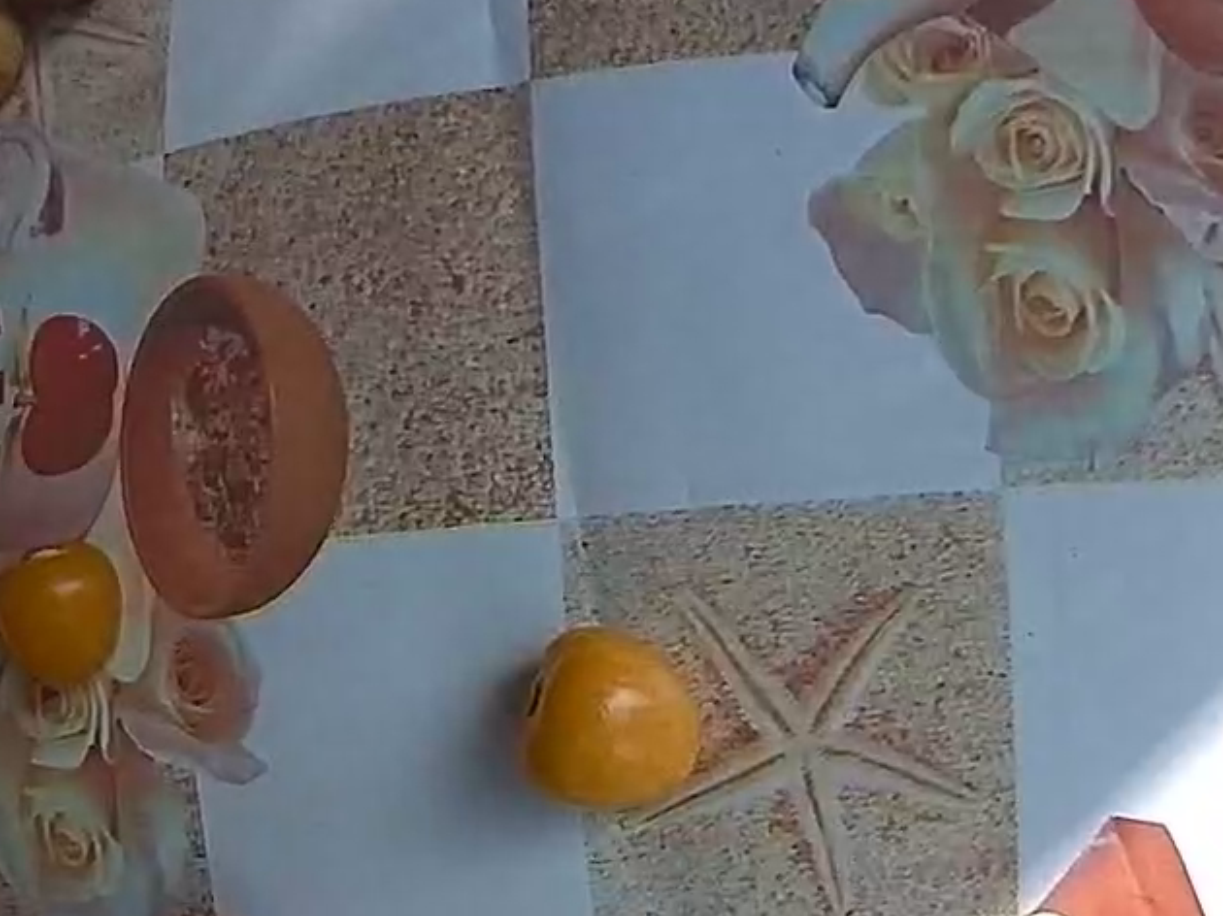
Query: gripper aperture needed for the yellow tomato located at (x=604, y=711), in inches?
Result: Looks like 0.9 inches.
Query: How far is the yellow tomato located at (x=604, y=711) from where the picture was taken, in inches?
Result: About 6.0 inches.
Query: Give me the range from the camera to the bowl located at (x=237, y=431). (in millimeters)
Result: The bowl located at (x=237, y=431) sits about 173 millimeters away.
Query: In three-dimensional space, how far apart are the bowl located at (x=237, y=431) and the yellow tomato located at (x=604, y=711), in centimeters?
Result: 7.5 centimeters
